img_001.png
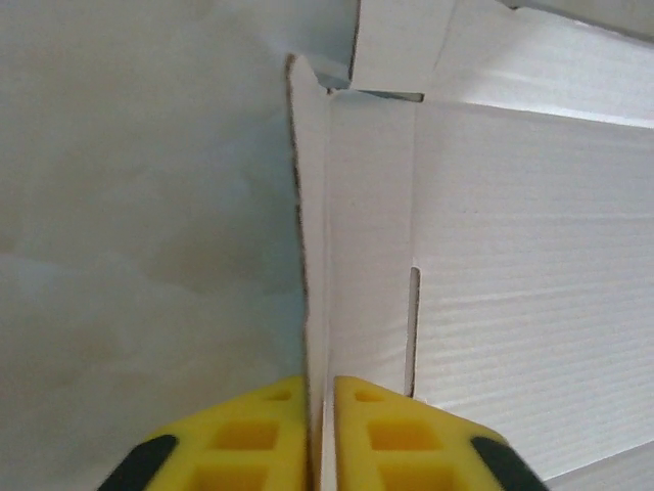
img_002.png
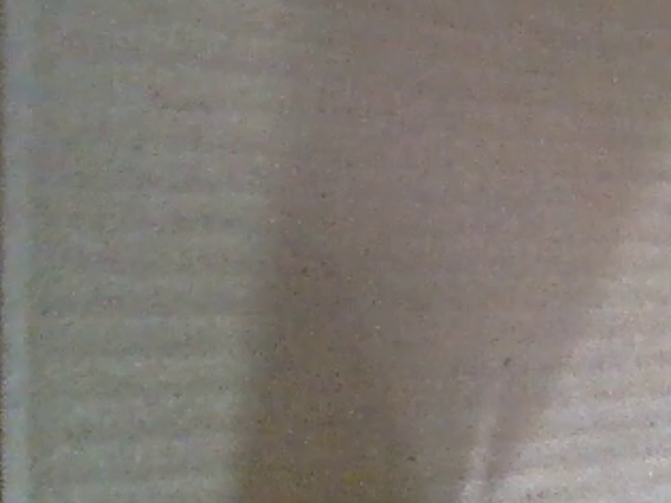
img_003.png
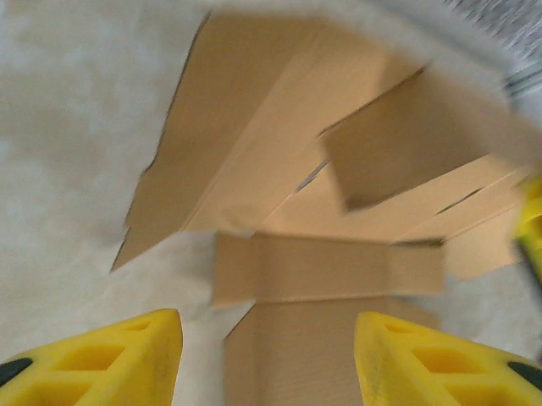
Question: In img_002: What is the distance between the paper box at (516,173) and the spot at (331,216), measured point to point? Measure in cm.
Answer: 2.5 centimeters.

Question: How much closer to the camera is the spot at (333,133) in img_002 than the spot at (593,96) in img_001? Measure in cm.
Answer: 3.8 centimeters.

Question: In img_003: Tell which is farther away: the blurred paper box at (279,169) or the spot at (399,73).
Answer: The blurred paper box at (279,169).

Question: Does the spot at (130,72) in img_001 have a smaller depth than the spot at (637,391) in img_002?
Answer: Yes.

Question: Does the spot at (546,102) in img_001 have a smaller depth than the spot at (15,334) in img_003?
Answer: Yes.

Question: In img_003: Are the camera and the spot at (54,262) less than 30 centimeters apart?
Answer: Yes.

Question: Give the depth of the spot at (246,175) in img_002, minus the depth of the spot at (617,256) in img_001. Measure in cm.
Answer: -5.8 centimeters.

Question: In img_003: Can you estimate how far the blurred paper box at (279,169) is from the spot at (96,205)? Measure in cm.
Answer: 11.0 centimeters.

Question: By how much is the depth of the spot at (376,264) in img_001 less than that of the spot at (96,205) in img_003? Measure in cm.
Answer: 8.6 centimeters.

